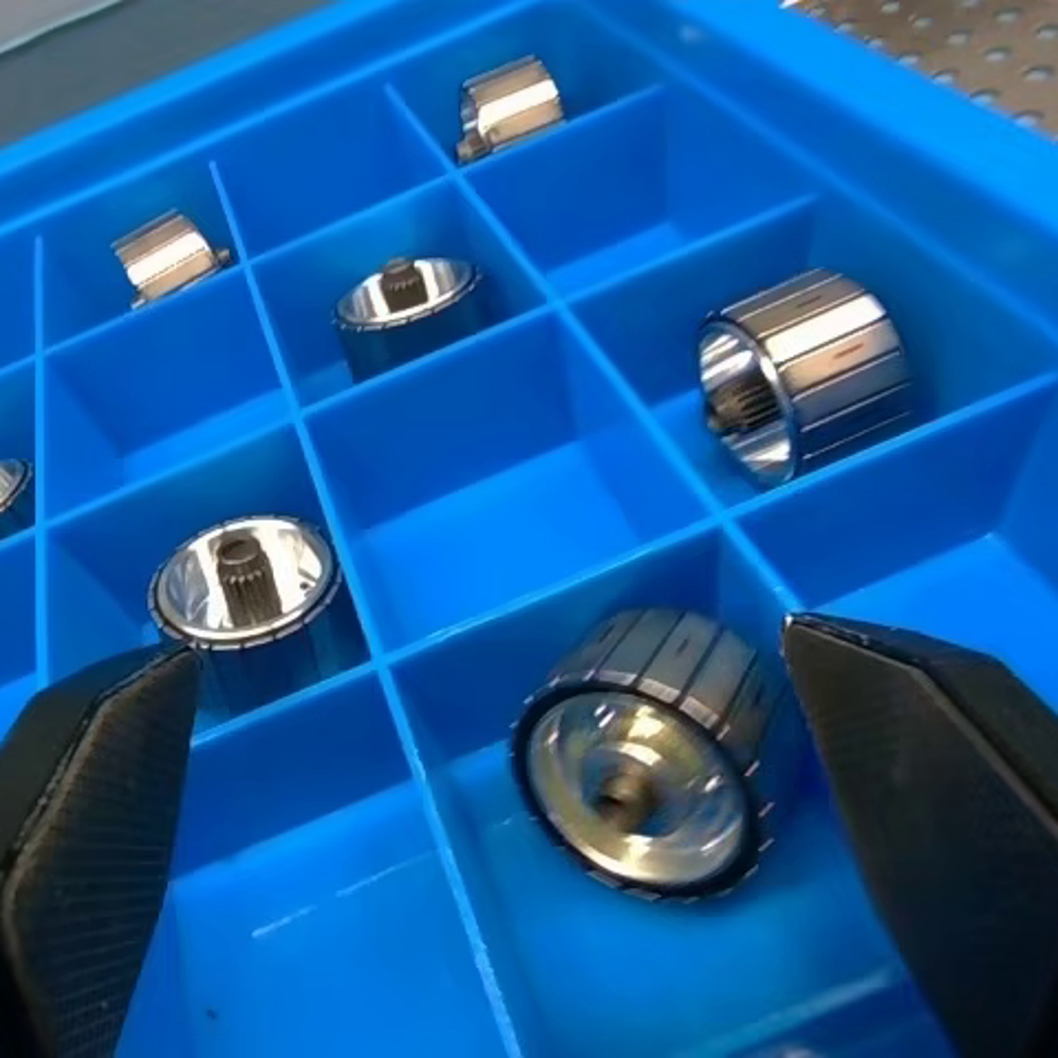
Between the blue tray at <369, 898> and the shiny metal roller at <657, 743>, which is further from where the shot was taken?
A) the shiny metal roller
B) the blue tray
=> B
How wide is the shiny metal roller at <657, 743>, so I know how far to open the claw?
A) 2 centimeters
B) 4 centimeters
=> B
